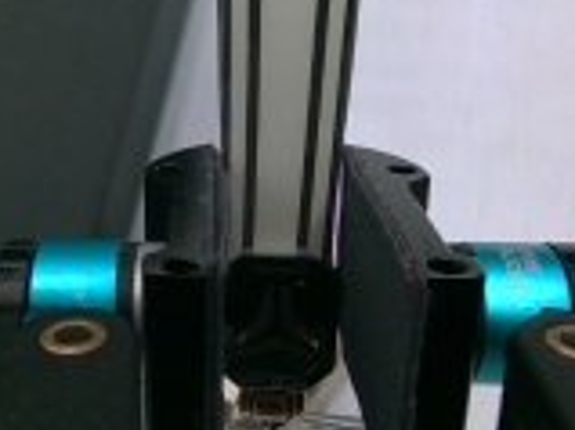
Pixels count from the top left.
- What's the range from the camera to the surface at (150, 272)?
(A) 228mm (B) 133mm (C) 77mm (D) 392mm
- (C) 77mm
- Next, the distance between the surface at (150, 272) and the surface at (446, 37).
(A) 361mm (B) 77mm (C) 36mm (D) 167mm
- (D) 167mm
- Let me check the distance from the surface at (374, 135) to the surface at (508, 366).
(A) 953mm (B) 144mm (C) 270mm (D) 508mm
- (B) 144mm
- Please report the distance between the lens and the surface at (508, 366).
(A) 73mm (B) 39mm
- (A) 73mm
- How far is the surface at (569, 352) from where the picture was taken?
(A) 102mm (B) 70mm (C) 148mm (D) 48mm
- (B) 70mm
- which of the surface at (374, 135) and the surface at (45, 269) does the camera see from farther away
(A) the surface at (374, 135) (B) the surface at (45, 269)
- (A) the surface at (374, 135)
